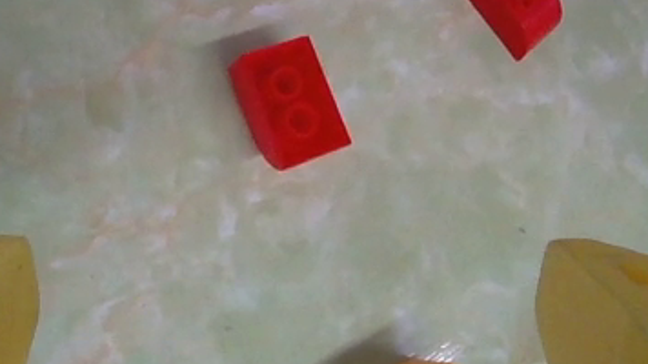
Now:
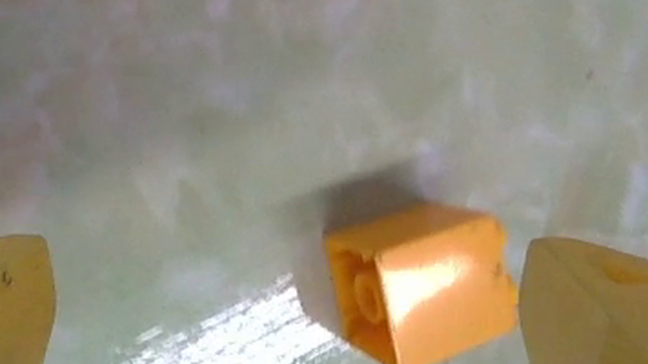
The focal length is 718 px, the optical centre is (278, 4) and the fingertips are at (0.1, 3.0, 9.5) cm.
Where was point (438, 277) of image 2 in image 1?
out of view
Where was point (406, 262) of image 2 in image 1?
out of view
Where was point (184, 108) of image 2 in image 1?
[211, 313]
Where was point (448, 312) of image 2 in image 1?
out of view
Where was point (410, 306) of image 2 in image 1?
out of view
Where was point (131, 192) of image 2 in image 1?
out of view
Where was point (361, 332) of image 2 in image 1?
out of view
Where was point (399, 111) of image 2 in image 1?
[375, 287]
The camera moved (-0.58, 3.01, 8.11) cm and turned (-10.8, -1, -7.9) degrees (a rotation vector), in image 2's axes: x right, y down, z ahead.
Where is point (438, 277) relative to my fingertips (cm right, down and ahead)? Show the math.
Match in image 1: out of view, so can't triangulate
Estimated depth ≈ 18.7 cm
Right of the camera = (x - centre x) · depth / focal length = (438 - 278) · 18.7 / 718 = 4.2 cm
Down from the camera = (y - centre y) · depth / focal length = (277 - 4) · 18.7 / 718 = 7.1 cm
Offset = (right, down, depth) - fingertips = (4.2, 7.1, 18.7) - (0.1, 3.0, 9.5) = (4.1, 4.1, 9.2) cm
Would the fingertips close on that exact spot? no
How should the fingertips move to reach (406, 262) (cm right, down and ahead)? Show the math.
Match in image 1: out of view, so can't triangulate
Estimated depth ≈ 18.4 cm
Right of the camera = (x - centre x) · depth / focal length = (406 - 278) · 18.4 / 718 = 3.3 cm
Down from the camera = (y - centre y) · depth / focal length = (262 - 4) · 18.4 / 718 = 6.6 cm
Offset = (right, down, depth) - fingertips = (3.3, 6.6, 18.4) - (0.1, 3.0, 9.5) = (3.2, 3.6, 8.9) cm
Would the fingertips close on that exact spot? no
